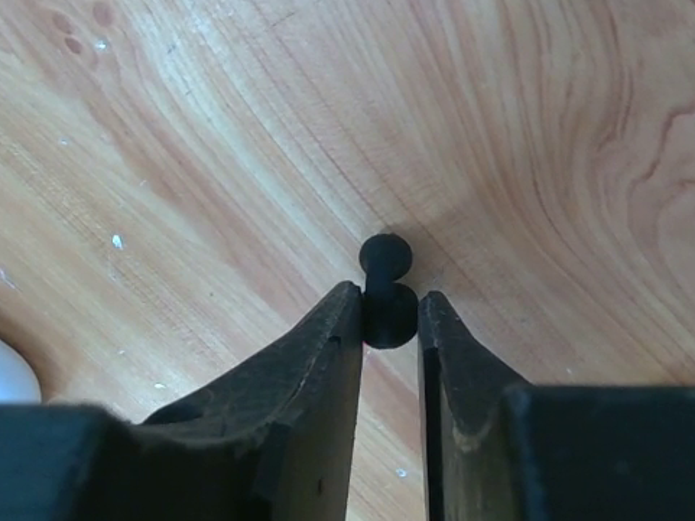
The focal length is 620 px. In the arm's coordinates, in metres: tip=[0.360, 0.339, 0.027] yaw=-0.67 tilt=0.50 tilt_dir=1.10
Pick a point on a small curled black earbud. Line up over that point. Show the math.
Small curled black earbud: pixel (390, 300)
Spot straight below the gripper: (388, 296)
Offset right in the picture: about 0.001 m
Offset up in the picture: about 0.000 m
Picture right, in the arm's axes = (cos(yaw), sin(yaw)) = (cos(-0.67), sin(-0.67)) = (0.784, -0.621)
Picture up, in the arm's axes = (-sin(yaw), cos(yaw)) = (0.621, 0.784)
Move = offset right * picture right + offset up * picture up = 0.001 * (0.784, -0.621) + 0.000 * (0.621, 0.784) = (0.001, -0.001) m
Goal = tip + move = (0.360, 0.339) + (0.001, -0.001) = (0.361, 0.338) m
Distance to move = sqrt(0.001^2 + (-0.001)^2) = 0.001 m
Already lined up (within 0.02 m)? 0.001 < 0.02, so yes
